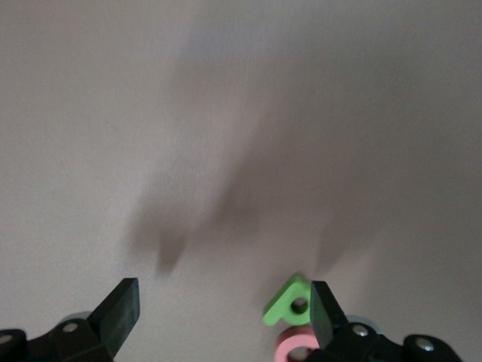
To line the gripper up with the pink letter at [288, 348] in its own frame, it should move 3.8 centimetres to the right and 3.7 centimetres down.
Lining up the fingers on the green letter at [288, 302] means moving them 3.7 centimetres to the right and 0.6 centimetres down.
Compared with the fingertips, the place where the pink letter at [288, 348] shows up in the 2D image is lower.
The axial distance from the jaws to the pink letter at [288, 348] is 0.7 centimetres.
